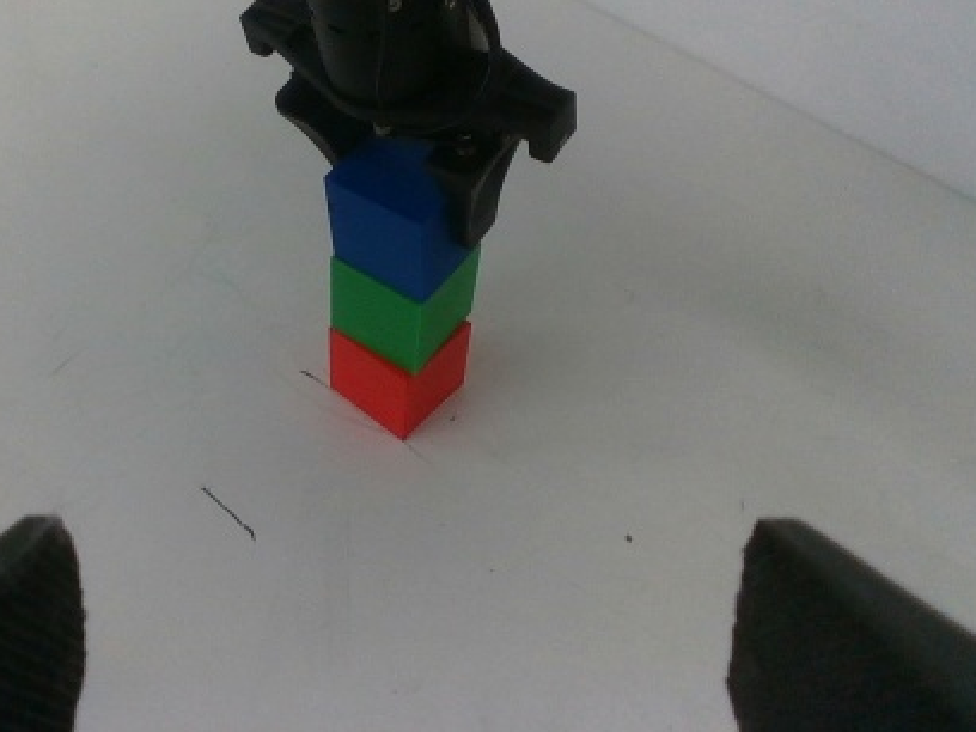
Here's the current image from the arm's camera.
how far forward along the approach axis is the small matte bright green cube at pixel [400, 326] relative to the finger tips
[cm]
35.3 cm

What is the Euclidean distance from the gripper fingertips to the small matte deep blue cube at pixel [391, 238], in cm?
32.7 cm

